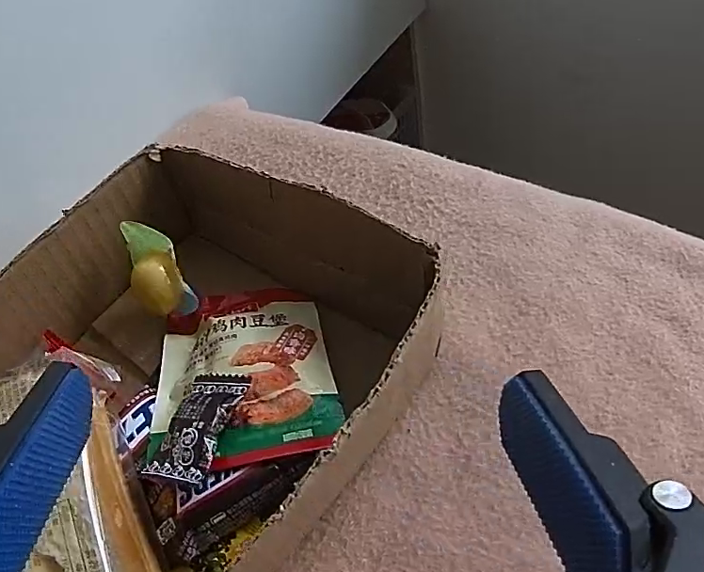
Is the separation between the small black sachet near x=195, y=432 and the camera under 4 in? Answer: nope
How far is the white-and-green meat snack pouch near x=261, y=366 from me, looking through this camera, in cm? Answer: around 22.1 cm
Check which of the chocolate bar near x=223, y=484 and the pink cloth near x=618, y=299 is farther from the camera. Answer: the pink cloth
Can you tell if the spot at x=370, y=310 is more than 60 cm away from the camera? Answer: nope
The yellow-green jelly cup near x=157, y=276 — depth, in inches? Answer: around 9.5 in
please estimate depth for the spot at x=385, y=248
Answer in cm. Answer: around 22.2 cm
